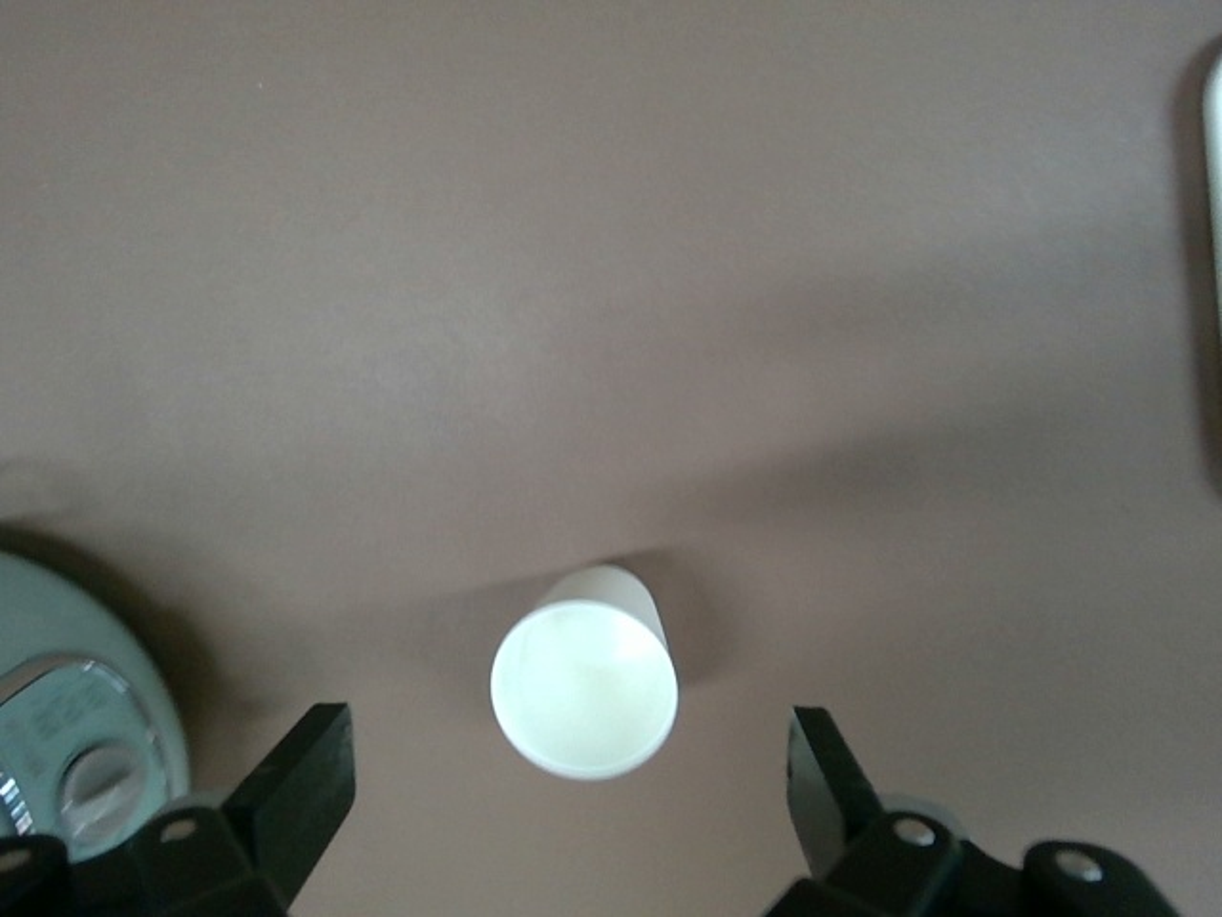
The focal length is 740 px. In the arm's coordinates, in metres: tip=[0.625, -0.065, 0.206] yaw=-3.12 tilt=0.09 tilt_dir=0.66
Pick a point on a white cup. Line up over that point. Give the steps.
White cup: pixel (562, 682)
Where the gripper would land: (626, 530)
Offset right in the image ≈ -0.023 m
Offset up in the image ≈ -0.046 m
Image right, in the arm's axes = (cos(yaw), sin(yaw)) = (cos(-3.12), sin(-3.12)) = (-1.000, -0.022)
Image up, in the arm's axes = (-sin(yaw), cos(yaw)) = (0.022, -1.000)
Move = offset right * image right + offset up * image up = -0.023 * (-1.000, -0.022) + (-0.046) * (0.022, -1.000) = (0.022, 0.047) m
Goal = tip + move = (0.625, -0.065) + (0.022, 0.047) = (0.647, -0.018) m
Length of the move = sqrt(0.022^2 + 0.047^2) = 0.052 m
Lined up already (within 0.02 m)? 0.052 >= 0.02, so no
